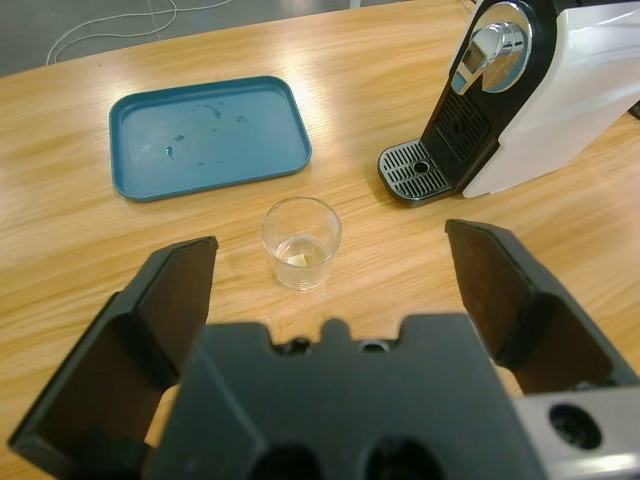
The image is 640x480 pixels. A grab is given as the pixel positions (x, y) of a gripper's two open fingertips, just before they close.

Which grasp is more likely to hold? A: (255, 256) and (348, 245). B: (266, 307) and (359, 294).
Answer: A

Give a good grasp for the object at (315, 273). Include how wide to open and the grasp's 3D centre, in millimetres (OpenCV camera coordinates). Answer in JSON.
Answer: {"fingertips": [[254, 239], [348, 242]], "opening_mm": 90, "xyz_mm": [-24, -18, 286]}

